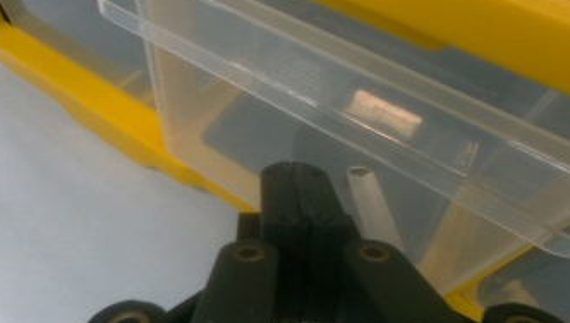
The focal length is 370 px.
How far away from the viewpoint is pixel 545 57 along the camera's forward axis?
0.065m

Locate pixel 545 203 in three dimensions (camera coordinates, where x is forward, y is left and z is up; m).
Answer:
(0.065, -0.043, -0.007)

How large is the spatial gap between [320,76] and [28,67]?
0.166 meters

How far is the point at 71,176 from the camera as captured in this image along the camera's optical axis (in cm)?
16.5

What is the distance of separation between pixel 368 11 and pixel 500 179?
0.041 m

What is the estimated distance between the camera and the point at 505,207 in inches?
2.75

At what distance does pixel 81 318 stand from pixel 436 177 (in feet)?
0.428

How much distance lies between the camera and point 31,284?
0.135 metres

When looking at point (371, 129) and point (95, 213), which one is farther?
point (95, 213)

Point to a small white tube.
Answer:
[369, 196]

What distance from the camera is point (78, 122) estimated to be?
18.4cm

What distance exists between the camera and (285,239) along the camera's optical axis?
0.078 metres

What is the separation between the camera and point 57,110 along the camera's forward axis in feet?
0.610

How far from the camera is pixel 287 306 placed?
3.01 inches

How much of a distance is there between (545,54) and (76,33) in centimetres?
17.0

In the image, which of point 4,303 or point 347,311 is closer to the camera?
point 347,311

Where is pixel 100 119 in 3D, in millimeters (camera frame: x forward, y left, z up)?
(161, 83, 19)

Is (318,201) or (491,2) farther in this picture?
(318,201)
